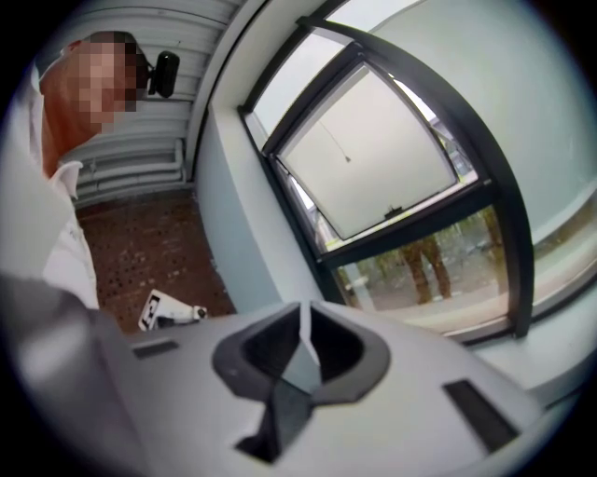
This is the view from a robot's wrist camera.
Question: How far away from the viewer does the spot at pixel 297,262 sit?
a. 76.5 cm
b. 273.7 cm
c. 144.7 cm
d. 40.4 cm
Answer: a. 76.5 cm

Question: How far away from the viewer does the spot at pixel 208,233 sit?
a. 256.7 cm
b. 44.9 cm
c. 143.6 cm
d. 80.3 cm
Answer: c. 143.6 cm

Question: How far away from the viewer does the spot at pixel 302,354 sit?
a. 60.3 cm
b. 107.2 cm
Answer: a. 60.3 cm

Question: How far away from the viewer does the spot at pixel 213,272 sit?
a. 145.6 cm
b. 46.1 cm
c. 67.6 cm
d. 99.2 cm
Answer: a. 145.6 cm

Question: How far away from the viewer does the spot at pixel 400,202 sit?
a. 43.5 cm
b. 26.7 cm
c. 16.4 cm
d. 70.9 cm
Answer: d. 70.9 cm

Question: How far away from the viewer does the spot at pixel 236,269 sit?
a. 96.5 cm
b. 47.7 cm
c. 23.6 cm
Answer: a. 96.5 cm

